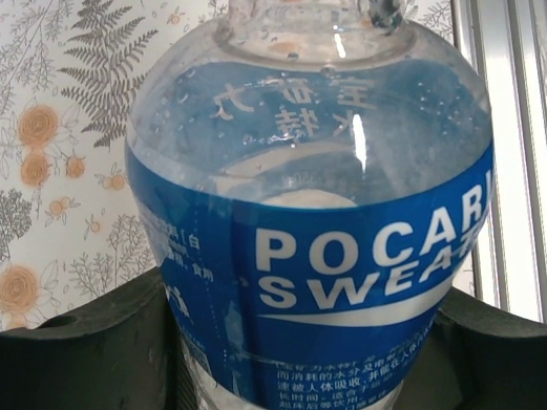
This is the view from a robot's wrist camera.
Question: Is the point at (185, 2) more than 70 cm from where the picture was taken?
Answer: no

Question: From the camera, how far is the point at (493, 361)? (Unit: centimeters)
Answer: approximately 6.0 cm

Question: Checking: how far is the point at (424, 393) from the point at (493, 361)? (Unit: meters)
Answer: approximately 0.030 m

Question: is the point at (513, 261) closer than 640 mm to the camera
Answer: yes

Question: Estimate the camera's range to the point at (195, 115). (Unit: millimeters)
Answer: approximately 66 mm

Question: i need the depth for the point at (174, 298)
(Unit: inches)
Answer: approximately 3.1 in

